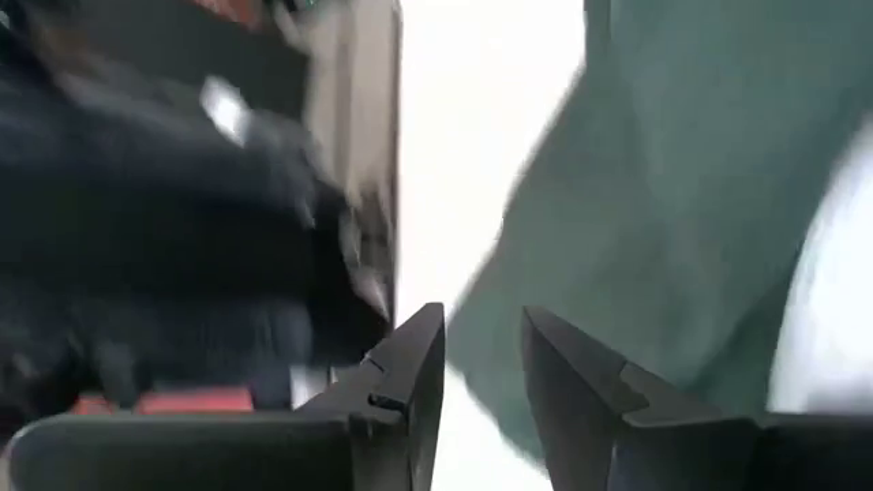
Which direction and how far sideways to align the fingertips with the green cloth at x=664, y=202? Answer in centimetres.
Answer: My estimate is 11.5 cm to the right.
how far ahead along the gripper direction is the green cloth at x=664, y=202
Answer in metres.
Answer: 0.143 m.
